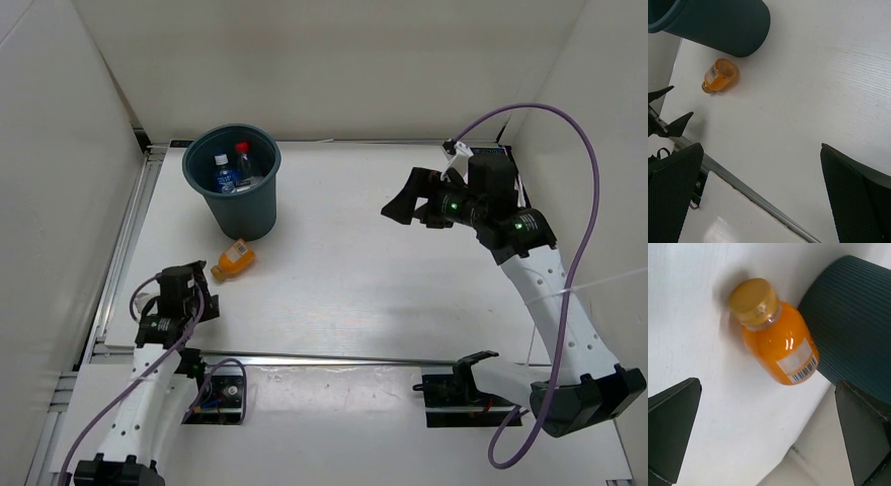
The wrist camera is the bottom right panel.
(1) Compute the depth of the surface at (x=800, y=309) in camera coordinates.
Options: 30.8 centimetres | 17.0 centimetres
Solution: 30.8 centimetres
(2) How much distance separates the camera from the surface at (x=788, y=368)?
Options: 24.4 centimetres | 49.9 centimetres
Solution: 24.4 centimetres
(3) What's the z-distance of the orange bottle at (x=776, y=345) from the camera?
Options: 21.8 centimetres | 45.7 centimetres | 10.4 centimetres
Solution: 21.8 centimetres
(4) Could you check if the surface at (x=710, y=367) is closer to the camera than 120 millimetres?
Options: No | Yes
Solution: No
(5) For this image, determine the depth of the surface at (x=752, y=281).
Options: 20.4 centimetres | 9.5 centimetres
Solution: 20.4 centimetres
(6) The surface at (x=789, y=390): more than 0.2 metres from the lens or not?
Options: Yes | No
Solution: Yes
